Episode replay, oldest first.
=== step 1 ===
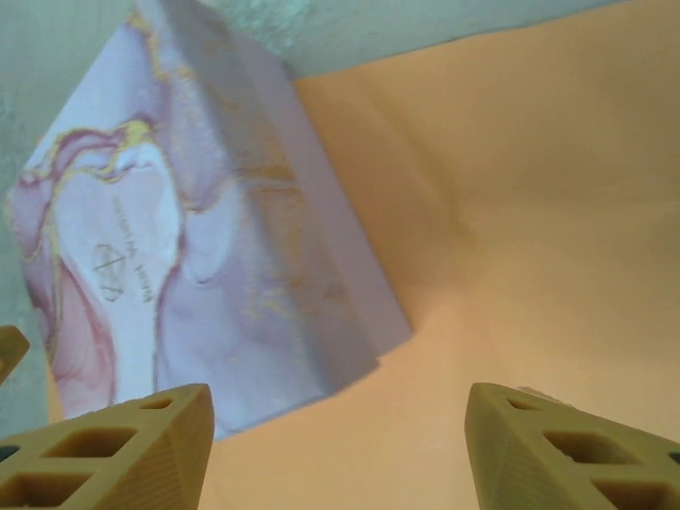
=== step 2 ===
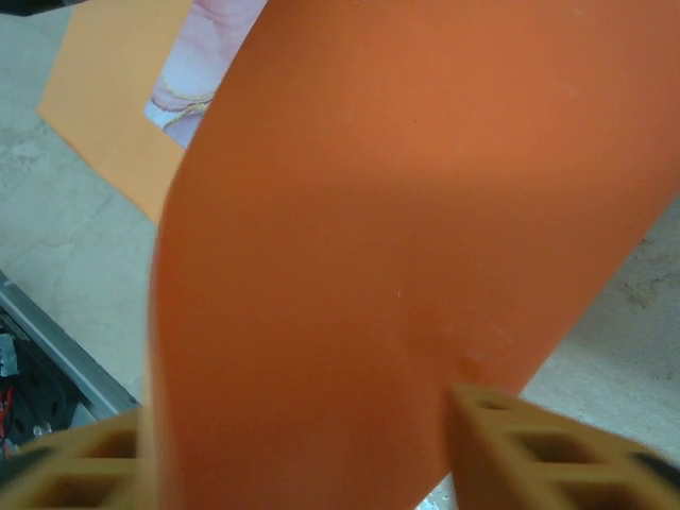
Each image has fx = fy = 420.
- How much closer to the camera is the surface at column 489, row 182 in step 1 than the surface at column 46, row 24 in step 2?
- 206 mm
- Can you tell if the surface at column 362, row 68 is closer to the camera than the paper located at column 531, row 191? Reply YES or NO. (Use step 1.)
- NO
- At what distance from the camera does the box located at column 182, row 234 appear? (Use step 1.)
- ~141 mm
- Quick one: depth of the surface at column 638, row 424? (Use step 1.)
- ~133 mm
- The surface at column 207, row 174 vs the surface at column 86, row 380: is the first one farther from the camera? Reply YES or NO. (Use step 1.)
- NO
